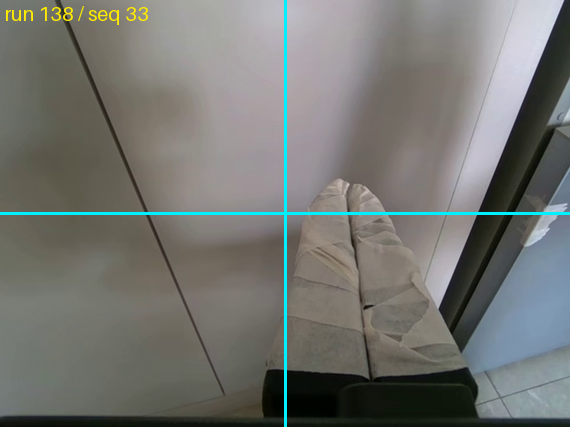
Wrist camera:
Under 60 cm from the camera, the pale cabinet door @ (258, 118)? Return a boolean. True
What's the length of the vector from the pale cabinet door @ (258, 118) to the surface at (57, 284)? Roughly 35 cm.
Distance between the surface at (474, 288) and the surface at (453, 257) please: Roughly 10 cm.
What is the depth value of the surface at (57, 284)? Roughly 53 cm.
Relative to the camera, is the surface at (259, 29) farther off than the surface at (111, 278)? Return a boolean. False
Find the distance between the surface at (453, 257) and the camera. Roughly 74 cm.
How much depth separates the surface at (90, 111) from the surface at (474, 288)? Roughly 39 cm.
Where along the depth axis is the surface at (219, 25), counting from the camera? Roughly 36 cm.
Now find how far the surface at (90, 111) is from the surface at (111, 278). Roughly 25 cm.
